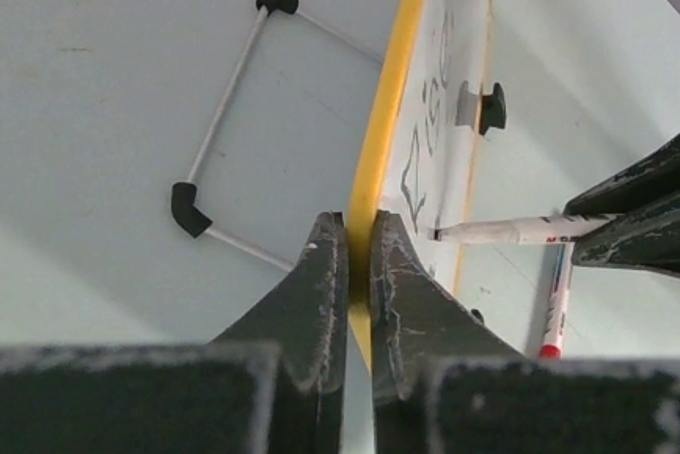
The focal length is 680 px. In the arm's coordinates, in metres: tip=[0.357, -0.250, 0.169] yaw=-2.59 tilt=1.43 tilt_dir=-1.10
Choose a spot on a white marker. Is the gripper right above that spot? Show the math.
White marker: pixel (541, 230)
Going straight down, the gripper lands at: (150, 370)
Error right in the image ≈ 0.097 m
Error up in the image ≈ 0.038 m
Image right, in the arm's axes = (cos(yaw), sin(yaw)) = (cos(-2.59), sin(-2.59)) = (-0.852, -0.524)
Image up, in the arm's axes = (-sin(yaw), cos(yaw)) = (0.524, -0.852)
Move = error right × image right + error up × image up = 0.097 × (-0.852, -0.524) + 0.038 × (0.524, -0.852) = (-0.063, -0.083) m
New position = tip + move = (0.357, -0.250) + (-0.063, -0.083) = (0.294, -0.333) m
Distance to move = √((-0.063)² + (-0.083)²) = 0.104 m
Lined up (within 0.02 m)? 0.104 ≥ 0.02, so no
